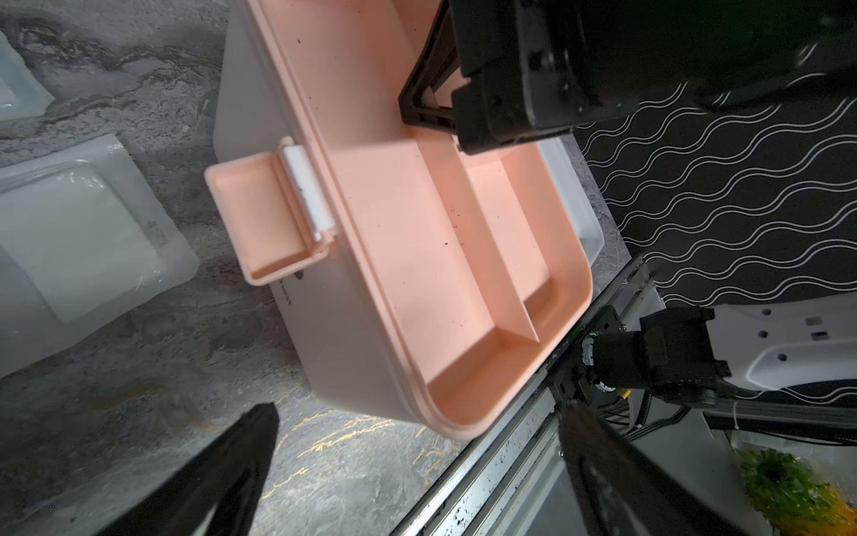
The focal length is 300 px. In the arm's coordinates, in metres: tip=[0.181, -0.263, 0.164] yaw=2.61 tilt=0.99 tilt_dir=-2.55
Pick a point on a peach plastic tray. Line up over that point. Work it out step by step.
Peach plastic tray: pixel (418, 241)
Going straight down, the gripper lands at: (303, 402)
Offset right in the image ≈ 0.027 m
Offset up in the image ≈ 0.082 m
Image right, in the arm's axes = (cos(yaw), sin(yaw)) = (cos(2.61), sin(2.61)) = (-0.862, 0.507)
Image up, in the arm's axes = (-sin(yaw), cos(yaw)) = (-0.507, -0.862)
Move = offset right × image right + offset up × image up = 0.027 × (-0.862, 0.507) + 0.082 × (-0.507, -0.862) = (-0.065, -0.057) m
Target = tip + move = (0.181, -0.263) + (-0.065, -0.057) = (0.116, -0.320) m
Length of the move = √((-0.065)² + (-0.057)²) = 0.086 m
Lined up already (within 0.02 m)? 0.086 ≥ 0.02, so no
